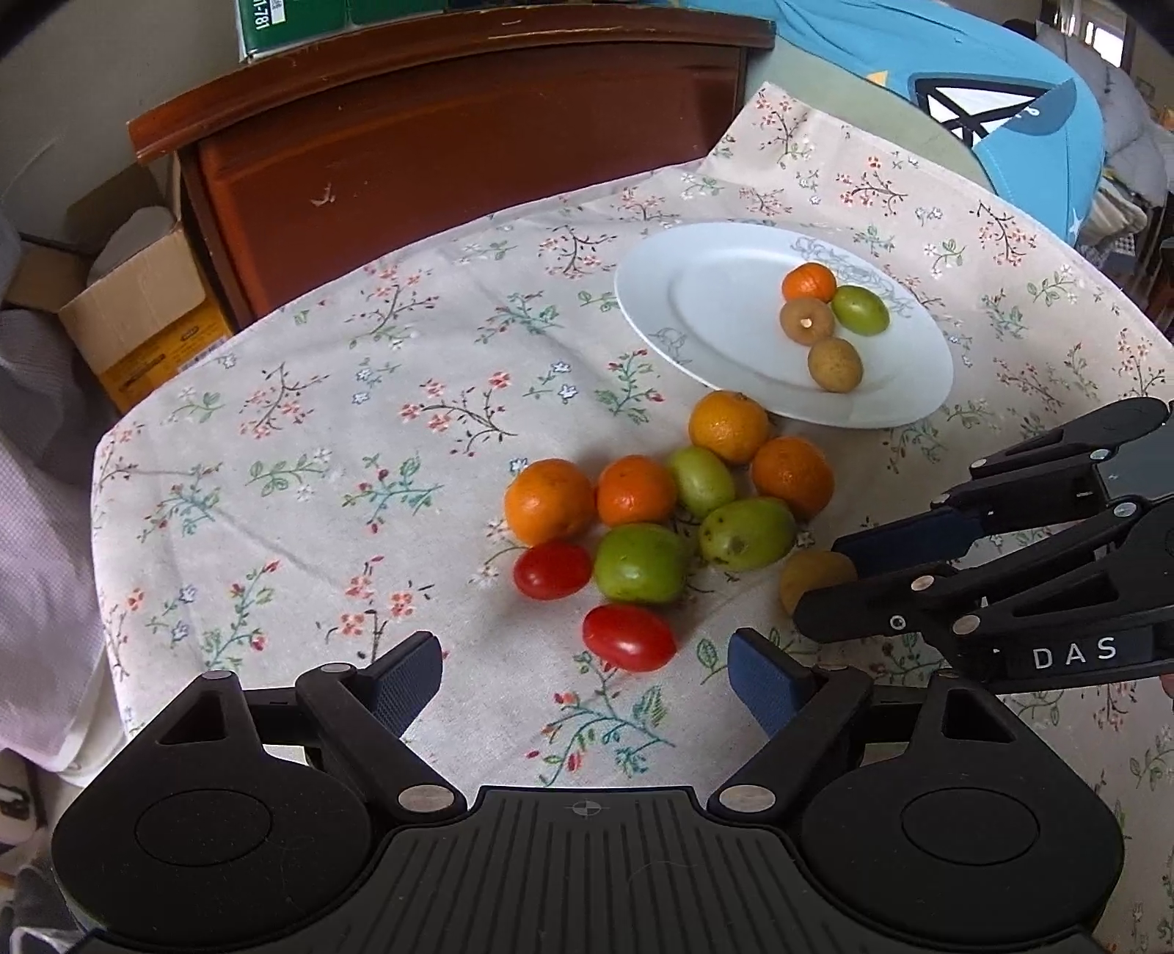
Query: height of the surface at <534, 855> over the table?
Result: ~11.4 centimeters.
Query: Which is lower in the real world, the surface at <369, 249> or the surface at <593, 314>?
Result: The surface at <593, 314>.
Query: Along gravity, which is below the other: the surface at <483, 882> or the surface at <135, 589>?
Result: The surface at <135, 589>.
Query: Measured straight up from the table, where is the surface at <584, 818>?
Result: ~10.9 centimeters.
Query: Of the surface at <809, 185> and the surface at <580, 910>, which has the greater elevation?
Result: The surface at <580, 910>.
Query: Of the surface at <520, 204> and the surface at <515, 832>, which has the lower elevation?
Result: The surface at <520, 204>.
